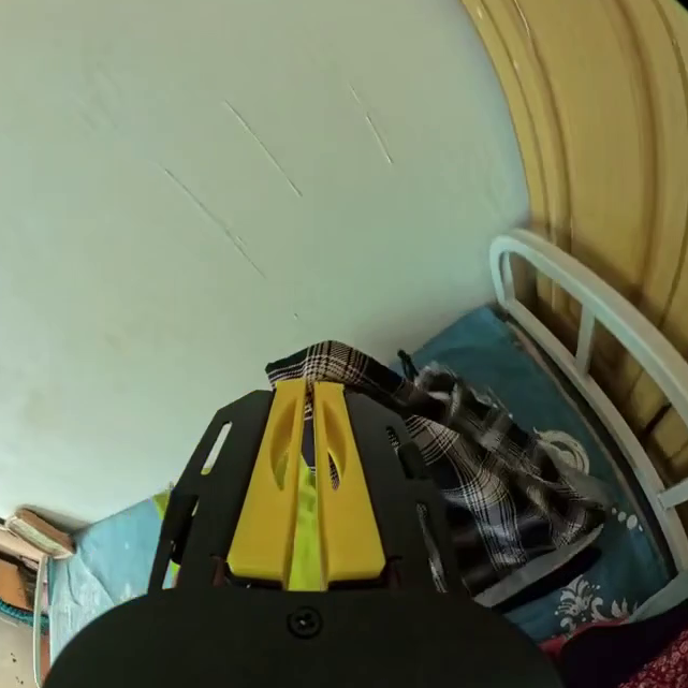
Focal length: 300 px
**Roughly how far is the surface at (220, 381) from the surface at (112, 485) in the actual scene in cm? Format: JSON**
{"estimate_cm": 73.4}

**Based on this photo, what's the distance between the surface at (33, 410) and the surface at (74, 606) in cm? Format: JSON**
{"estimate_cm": 124.0}

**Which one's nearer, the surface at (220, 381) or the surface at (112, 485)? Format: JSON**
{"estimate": "surface at (220, 381)"}

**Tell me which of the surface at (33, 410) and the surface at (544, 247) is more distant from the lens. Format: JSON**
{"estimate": "surface at (33, 410)"}

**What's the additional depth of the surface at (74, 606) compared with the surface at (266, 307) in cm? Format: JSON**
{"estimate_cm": 21.0}

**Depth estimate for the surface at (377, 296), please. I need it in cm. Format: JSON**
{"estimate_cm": 54.4}

